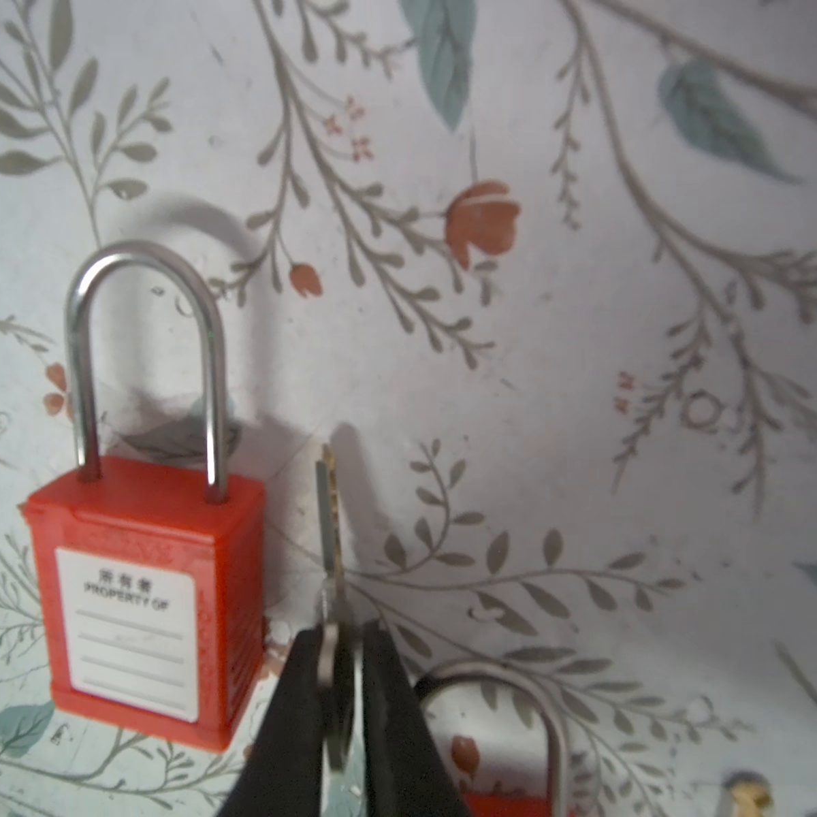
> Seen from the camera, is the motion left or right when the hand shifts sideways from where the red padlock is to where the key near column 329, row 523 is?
right
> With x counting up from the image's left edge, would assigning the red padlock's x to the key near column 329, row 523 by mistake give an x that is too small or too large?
too small
